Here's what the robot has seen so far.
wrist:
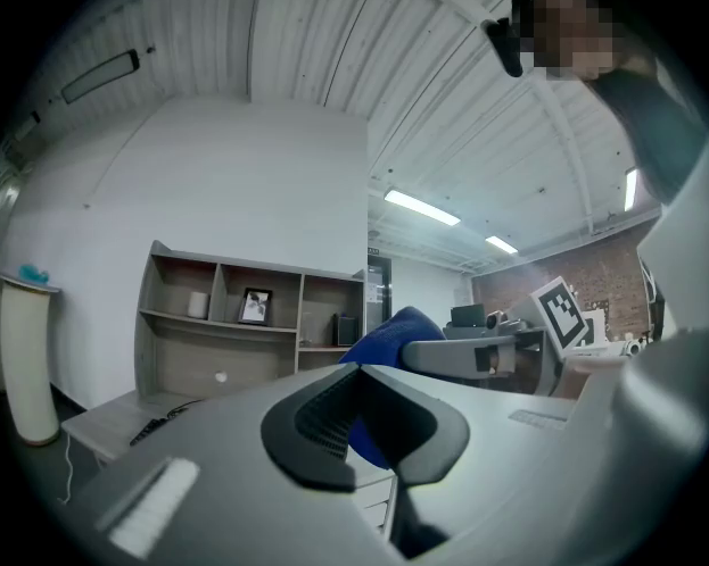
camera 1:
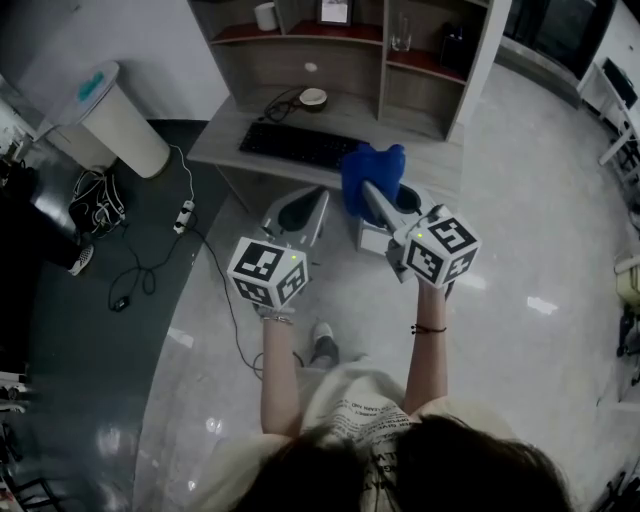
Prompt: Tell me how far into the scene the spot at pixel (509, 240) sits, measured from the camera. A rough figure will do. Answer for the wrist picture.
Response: 3.2 m

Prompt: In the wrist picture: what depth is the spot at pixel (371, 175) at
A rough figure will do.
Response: 2.1 m

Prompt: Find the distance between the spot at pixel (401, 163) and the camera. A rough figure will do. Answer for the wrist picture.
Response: 1.8 m

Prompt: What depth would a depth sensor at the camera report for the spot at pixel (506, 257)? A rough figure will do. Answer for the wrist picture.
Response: 4.1 m

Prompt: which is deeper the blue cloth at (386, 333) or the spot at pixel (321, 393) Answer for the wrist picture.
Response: the blue cloth at (386, 333)

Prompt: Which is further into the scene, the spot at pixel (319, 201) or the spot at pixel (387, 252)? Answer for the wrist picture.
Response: the spot at pixel (387, 252)

